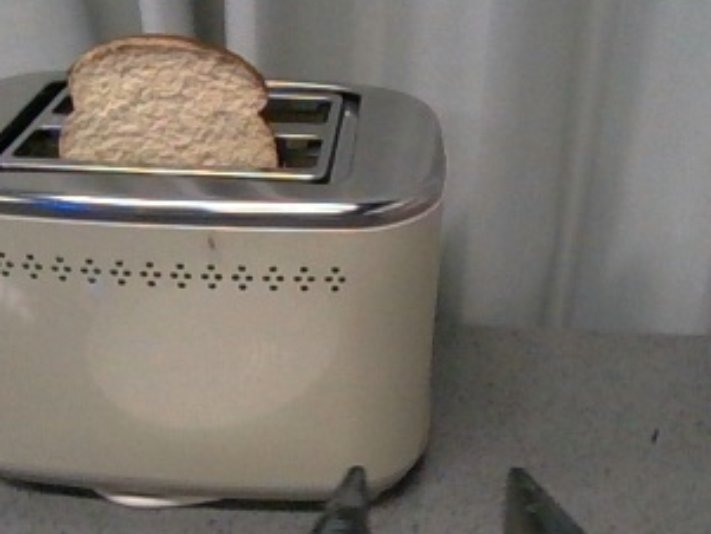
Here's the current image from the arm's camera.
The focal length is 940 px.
Next: the bread @ (168,102) or the surface at (468,161), which is closer to the camera?
=> the bread @ (168,102)
Which one is deeper in the image, the surface at (275,485) or the surface at (320,67)?
=> the surface at (320,67)
Camera-to-toaster @ (173,303) range?
=> 42 centimetres
